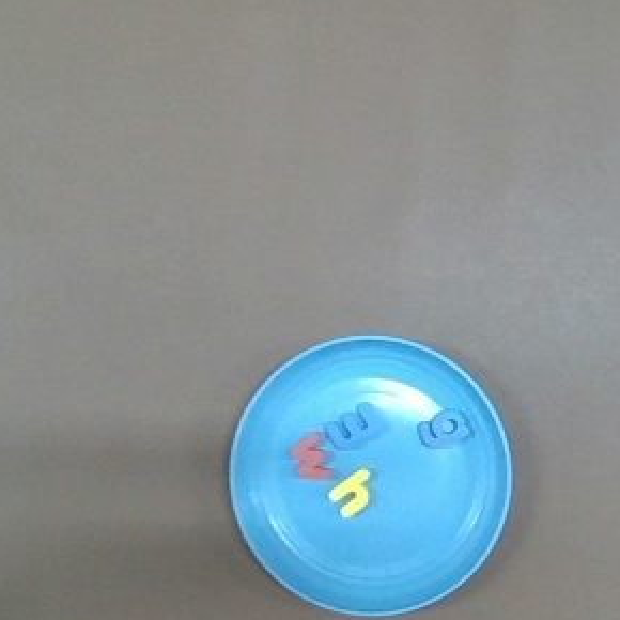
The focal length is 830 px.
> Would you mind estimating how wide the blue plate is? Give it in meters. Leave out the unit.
0.20
